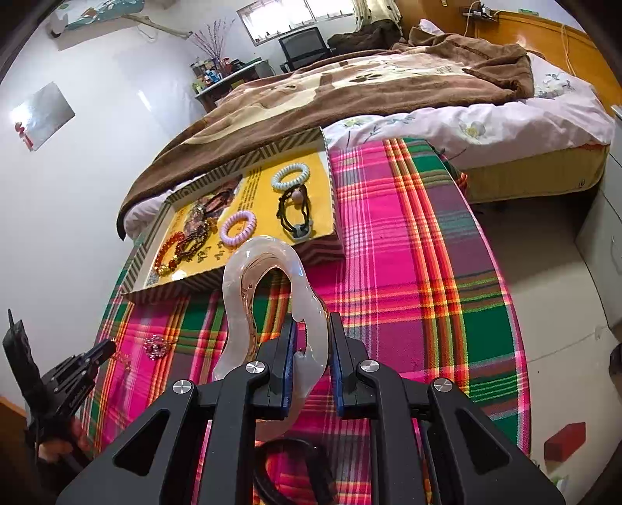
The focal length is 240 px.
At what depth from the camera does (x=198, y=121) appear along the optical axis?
2.878 ft

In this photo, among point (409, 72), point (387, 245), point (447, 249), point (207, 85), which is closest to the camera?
point (447, 249)

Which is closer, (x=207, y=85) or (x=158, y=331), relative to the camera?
(x=158, y=331)

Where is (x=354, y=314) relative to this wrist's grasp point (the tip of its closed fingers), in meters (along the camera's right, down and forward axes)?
(0.033, 0.004, 0.046)

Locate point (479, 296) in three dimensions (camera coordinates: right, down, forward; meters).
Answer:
(0.125, 0.026, 0.142)

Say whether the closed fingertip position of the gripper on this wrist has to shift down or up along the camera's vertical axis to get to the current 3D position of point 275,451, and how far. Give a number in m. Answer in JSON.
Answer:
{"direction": "down", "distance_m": 0.099}

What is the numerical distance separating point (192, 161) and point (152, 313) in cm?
61.0

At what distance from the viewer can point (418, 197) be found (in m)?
0.217

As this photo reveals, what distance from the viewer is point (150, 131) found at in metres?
1.377

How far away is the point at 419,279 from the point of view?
170 millimetres

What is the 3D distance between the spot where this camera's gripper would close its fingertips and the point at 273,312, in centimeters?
8.0

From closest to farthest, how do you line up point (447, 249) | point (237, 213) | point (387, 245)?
point (447, 249), point (387, 245), point (237, 213)

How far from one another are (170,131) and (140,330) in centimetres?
202.7

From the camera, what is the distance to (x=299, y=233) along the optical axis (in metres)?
0.229

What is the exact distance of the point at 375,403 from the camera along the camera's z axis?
0.207ft

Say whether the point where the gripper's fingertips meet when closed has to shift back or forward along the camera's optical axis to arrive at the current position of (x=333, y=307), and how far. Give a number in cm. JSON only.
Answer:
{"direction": "forward", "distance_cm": 5.6}

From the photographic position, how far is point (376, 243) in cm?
20.5

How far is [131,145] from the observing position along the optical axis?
122.7 centimetres

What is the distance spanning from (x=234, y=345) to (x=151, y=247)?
353mm

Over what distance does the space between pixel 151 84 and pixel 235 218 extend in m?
2.194

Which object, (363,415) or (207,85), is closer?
(363,415)

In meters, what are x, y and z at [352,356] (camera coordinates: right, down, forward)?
(0.017, 0.036, 0.085)

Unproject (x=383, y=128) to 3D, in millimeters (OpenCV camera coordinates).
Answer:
(153, -273, 422)

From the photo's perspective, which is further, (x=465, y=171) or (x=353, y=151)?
(x=465, y=171)

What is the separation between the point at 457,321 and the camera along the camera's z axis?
140 millimetres

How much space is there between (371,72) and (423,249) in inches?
39.91

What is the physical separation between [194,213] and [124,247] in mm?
1288
